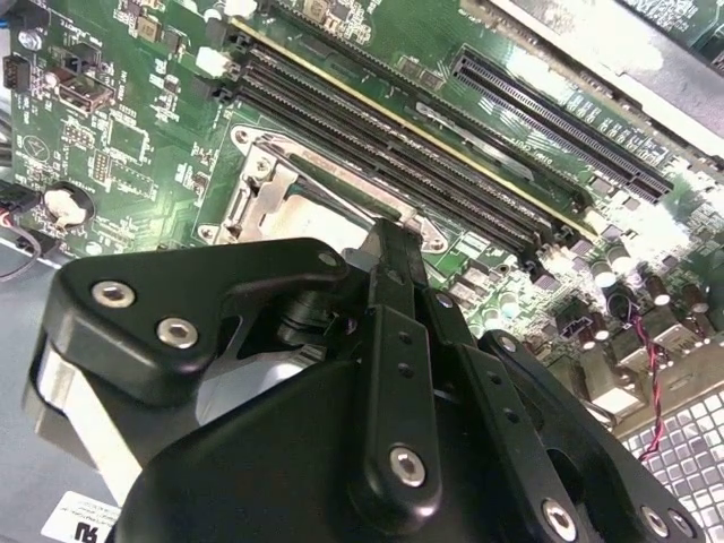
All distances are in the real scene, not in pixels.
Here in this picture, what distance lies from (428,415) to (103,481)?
17.5 centimetres

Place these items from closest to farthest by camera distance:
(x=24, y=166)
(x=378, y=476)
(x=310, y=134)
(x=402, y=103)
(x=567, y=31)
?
(x=378, y=476)
(x=567, y=31)
(x=402, y=103)
(x=310, y=134)
(x=24, y=166)

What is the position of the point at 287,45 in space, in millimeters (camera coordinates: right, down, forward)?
(-24, -73, 147)

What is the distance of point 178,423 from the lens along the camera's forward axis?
0.232 feet

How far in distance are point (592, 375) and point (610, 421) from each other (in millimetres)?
22

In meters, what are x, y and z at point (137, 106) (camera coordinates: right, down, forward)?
(-0.092, -0.067, 0.184)

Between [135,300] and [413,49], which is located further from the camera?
[413,49]

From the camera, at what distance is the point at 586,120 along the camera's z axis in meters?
0.158

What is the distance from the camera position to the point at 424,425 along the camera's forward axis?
0.073 meters

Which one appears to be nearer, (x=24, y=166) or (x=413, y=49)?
(x=413, y=49)

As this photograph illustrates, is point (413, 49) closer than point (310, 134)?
Yes

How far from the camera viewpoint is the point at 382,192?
188 mm

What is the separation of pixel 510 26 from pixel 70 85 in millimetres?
167

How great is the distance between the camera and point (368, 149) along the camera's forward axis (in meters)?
0.179

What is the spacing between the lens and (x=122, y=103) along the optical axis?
184mm

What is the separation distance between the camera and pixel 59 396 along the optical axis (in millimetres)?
75

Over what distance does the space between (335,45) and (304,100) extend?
0.92 inches

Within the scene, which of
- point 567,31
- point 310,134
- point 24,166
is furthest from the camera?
point 24,166

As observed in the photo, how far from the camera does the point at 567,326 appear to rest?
0.666ft

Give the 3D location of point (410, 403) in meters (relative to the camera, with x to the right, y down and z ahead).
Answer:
(0.008, 0.023, 0.076)

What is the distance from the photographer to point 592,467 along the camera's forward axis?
0.091 meters

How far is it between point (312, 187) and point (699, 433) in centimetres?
18.4

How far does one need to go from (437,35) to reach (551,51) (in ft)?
0.240
